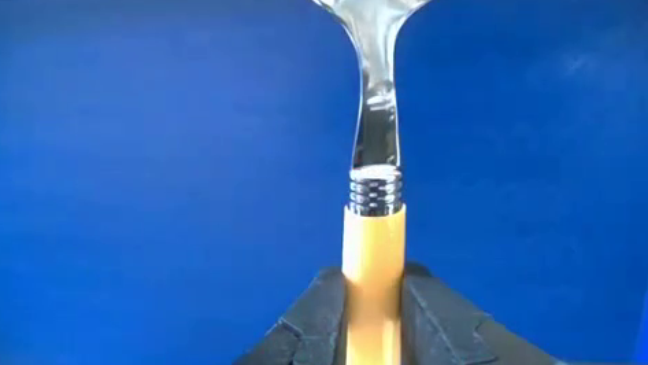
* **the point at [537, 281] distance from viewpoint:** 19 centimeters
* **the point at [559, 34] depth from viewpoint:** 16 centimeters
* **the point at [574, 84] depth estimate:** 16 centimeters
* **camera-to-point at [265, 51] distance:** 18 centimeters
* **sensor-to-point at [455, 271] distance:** 20 centimeters
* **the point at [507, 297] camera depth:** 20 centimeters
